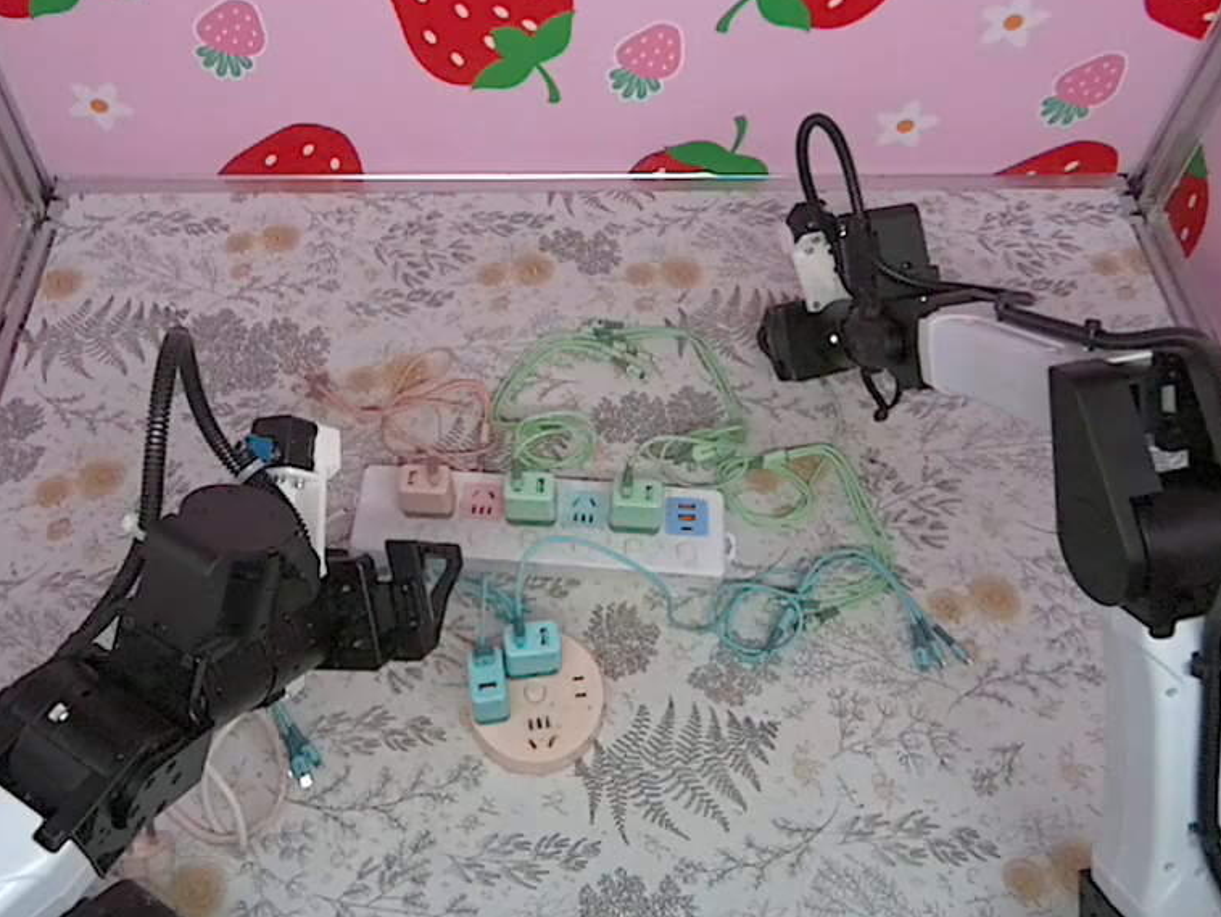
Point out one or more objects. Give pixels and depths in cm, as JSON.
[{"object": "pink USB charger plug", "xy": [424, 487], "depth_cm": 92.3}, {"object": "pink charging cable", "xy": [435, 418], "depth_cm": 106.1}]
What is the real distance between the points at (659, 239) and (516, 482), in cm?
37.4
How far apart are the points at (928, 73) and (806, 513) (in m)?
0.48
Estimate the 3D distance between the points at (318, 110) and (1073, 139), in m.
0.80
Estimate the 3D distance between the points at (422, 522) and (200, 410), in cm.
34.3
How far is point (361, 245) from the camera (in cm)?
119.4
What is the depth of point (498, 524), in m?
0.96
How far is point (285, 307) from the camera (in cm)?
114.1
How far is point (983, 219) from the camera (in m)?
1.22
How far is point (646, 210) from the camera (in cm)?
123.0
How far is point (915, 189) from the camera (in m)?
1.24
